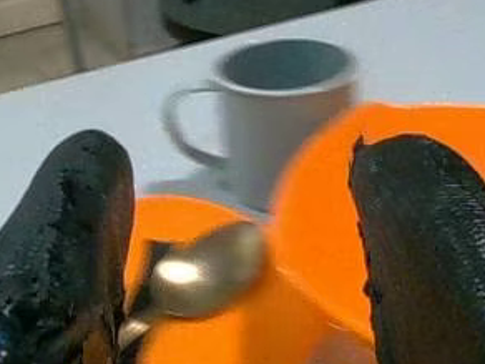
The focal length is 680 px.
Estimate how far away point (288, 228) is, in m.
0.283
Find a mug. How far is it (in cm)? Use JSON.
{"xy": [276, 120], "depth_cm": 35.6}
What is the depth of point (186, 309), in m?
0.308
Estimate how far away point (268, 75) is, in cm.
40.7
